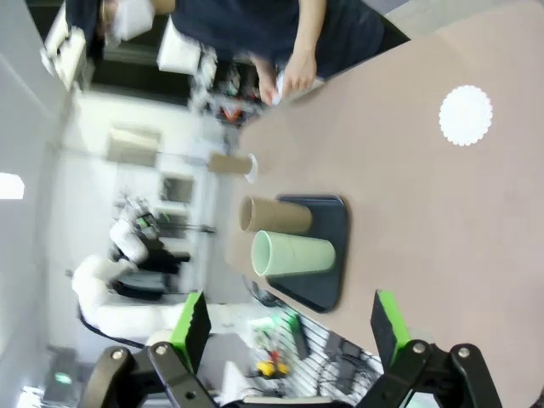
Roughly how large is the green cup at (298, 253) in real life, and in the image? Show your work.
Physical span ~ 17.7 cm
Endpoints: (252, 253), (335, 253)
Apparent span = 335 - 252 = 83 px
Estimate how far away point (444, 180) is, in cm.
42.1
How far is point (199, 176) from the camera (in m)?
4.508
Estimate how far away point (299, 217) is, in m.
0.711
